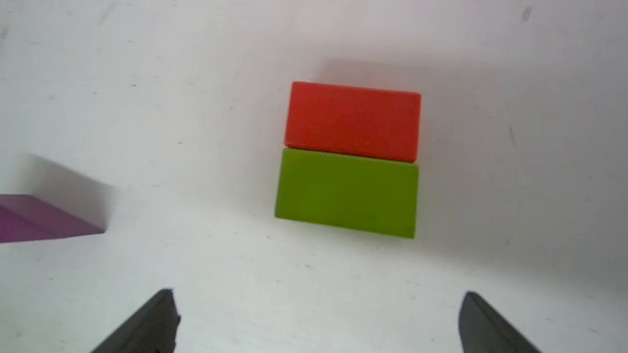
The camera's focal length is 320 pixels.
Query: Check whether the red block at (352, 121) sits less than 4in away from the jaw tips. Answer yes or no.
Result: Yes.
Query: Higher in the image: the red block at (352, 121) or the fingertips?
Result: The red block at (352, 121).
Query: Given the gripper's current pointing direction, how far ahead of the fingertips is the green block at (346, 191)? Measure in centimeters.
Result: 4.9cm.
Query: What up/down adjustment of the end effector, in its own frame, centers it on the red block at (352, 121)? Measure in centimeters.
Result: Up 2.7cm.
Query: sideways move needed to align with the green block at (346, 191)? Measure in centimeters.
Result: Right 1.5cm.
